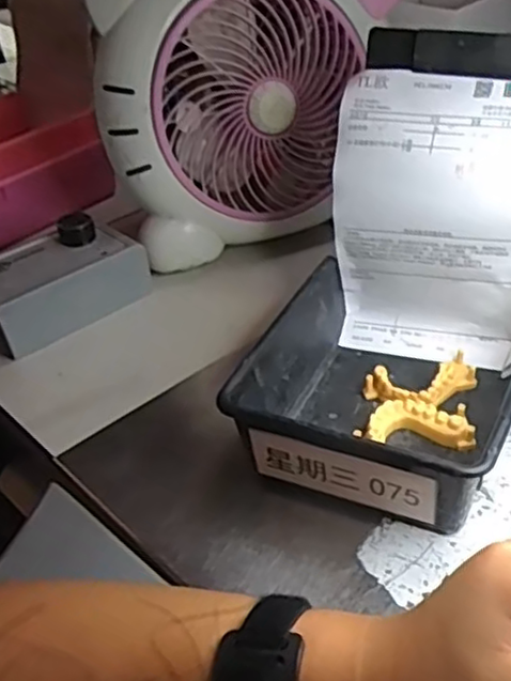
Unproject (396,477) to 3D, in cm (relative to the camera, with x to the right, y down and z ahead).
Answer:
(7.8, 7.6, 39.4)

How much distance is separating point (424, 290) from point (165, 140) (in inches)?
9.77

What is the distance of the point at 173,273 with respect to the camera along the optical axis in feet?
2.19

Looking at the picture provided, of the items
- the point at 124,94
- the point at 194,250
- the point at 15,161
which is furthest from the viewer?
the point at 15,161

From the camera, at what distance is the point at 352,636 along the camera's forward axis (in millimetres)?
291

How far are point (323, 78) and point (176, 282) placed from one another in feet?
0.73

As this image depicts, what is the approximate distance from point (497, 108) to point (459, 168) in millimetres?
44

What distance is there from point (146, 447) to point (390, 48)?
31.0cm

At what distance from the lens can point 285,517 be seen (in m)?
0.43

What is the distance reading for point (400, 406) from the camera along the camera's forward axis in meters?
0.47

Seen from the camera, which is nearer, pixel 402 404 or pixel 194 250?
pixel 402 404

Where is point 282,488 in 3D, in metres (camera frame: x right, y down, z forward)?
(0.017, 0.092, 0.447)

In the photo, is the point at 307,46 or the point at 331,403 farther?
the point at 307,46

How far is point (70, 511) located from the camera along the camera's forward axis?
0.49 metres

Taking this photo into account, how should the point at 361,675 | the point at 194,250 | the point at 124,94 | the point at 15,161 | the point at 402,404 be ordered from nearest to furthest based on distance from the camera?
the point at 361,675, the point at 402,404, the point at 124,94, the point at 194,250, the point at 15,161

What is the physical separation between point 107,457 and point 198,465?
67 mm

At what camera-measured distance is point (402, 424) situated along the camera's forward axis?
0.47m

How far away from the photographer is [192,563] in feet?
1.35

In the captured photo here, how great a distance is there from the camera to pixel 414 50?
474 mm

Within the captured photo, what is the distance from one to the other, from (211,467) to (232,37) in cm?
39.0

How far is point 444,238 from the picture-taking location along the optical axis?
0.48 metres

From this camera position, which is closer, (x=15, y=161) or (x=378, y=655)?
(x=378, y=655)

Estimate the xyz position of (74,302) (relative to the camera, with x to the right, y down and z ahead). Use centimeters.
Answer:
(-14.7, -3.1, 61.8)
